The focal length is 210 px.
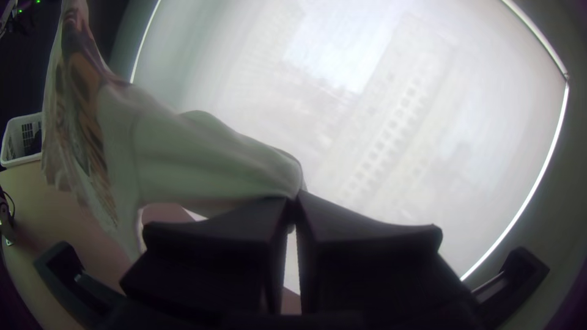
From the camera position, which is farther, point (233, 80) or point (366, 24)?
point (233, 80)

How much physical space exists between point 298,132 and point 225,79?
334 mm

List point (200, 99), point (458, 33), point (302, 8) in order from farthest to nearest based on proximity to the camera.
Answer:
point (200, 99) → point (302, 8) → point (458, 33)

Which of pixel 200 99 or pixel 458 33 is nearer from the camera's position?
pixel 458 33

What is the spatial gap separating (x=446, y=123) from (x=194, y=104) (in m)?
0.890

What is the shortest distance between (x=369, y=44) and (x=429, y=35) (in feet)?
0.618

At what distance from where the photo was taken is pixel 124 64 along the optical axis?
3.053 ft

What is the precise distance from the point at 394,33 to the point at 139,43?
1241mm

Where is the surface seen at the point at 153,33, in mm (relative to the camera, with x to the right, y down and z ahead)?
(-743, -560, 815)

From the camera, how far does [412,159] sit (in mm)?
537

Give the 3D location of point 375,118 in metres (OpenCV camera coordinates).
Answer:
(0.227, -0.061, 0.559)

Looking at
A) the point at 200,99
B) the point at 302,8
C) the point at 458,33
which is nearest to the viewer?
the point at 458,33

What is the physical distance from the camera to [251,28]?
64.9 cm

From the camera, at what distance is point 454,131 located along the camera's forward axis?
1.550 ft

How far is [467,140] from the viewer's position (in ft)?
1.499

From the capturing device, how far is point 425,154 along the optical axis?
0.519m

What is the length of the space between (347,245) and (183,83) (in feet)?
3.024

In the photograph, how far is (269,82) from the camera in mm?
658

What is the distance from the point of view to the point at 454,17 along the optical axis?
402 millimetres

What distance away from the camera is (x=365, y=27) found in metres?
0.523

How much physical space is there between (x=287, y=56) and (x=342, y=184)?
1.419 feet

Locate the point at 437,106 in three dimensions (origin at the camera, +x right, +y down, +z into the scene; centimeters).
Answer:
(39.9, -9.5, 48.2)

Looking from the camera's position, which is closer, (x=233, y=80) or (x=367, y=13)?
(x=367, y=13)
